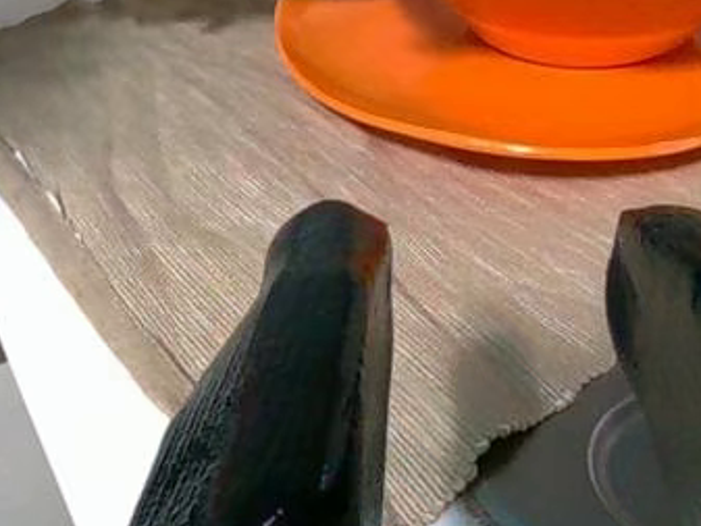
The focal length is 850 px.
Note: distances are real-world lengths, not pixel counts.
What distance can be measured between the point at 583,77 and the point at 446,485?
0.566ft

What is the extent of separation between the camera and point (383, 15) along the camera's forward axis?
1.148 ft

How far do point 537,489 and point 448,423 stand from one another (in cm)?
2.5

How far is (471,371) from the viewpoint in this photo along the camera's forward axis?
200 millimetres

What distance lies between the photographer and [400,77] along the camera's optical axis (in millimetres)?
312

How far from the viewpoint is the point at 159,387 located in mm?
216

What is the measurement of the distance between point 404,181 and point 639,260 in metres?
0.174

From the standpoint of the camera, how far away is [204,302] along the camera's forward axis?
235 millimetres

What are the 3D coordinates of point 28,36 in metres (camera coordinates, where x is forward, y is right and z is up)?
(0.389, -0.147, 0.104)

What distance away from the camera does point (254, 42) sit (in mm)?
358

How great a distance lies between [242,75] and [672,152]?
17.1cm

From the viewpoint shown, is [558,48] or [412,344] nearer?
[412,344]

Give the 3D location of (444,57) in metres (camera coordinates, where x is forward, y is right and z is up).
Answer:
(0.320, 0.036, 0.081)

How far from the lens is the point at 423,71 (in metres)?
0.315

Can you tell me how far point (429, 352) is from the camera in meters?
0.206

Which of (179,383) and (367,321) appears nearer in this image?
(367,321)

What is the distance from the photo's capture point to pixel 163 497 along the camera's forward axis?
2.57 inches

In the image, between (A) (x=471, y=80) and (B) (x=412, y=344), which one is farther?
(A) (x=471, y=80)

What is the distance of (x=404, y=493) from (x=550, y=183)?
115 millimetres

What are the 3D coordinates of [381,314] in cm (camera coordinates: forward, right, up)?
(8.7, 0.3, -0.5)

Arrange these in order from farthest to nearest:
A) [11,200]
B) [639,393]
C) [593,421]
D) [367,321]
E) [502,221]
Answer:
1. [11,200]
2. [502,221]
3. [593,421]
4. [639,393]
5. [367,321]

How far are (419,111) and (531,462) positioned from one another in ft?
0.462

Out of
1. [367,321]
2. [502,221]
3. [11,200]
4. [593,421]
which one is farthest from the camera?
[11,200]
